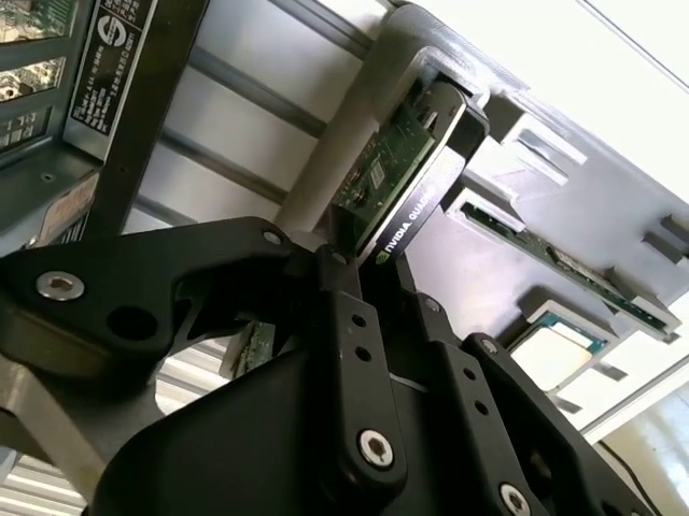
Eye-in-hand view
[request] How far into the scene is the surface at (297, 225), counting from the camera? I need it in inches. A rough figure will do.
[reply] 8 inches
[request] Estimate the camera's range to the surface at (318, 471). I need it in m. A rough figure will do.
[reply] 0.06 metres
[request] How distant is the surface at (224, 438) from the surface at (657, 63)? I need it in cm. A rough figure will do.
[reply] 22 centimetres
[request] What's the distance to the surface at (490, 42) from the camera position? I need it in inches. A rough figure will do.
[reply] 7 inches
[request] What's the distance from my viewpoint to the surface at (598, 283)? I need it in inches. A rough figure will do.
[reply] 8 inches
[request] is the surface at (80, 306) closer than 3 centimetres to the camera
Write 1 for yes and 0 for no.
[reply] 0
